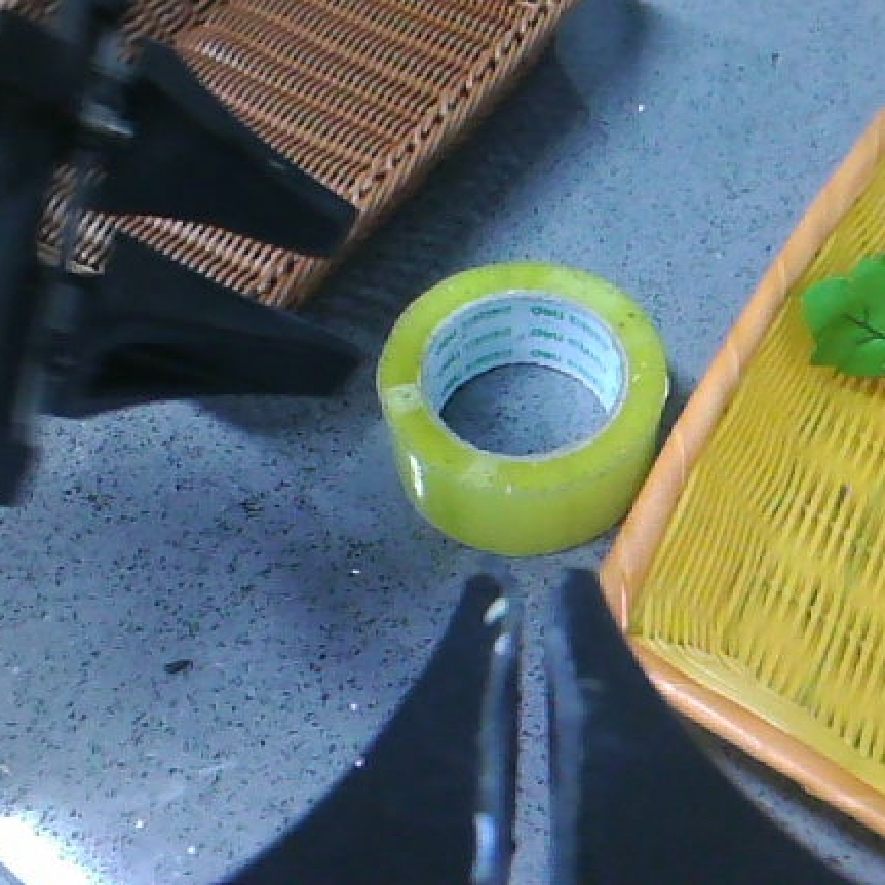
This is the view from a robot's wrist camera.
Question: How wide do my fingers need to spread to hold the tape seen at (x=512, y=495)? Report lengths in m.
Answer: 0.107

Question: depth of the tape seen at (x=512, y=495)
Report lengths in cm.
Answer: 35.3

